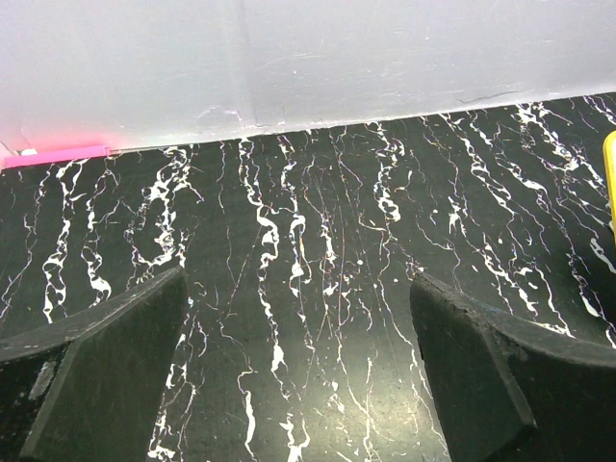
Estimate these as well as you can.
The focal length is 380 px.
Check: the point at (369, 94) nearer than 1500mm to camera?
Yes
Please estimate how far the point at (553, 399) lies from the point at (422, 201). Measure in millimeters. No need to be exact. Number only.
484
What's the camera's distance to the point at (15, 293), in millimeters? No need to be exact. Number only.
459
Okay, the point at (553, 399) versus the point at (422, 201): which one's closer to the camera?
point at (553, 399)
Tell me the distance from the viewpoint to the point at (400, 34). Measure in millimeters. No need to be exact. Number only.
525
